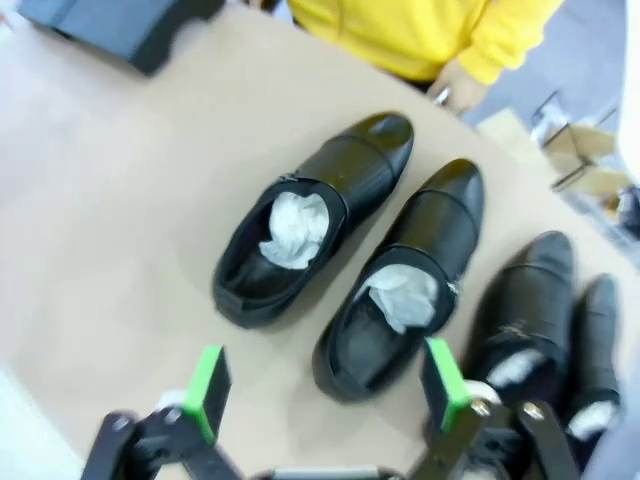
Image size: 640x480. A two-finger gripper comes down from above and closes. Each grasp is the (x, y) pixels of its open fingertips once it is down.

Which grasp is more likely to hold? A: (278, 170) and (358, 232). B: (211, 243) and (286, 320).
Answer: A

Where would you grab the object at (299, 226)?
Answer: [[265, 183], [348, 245]]

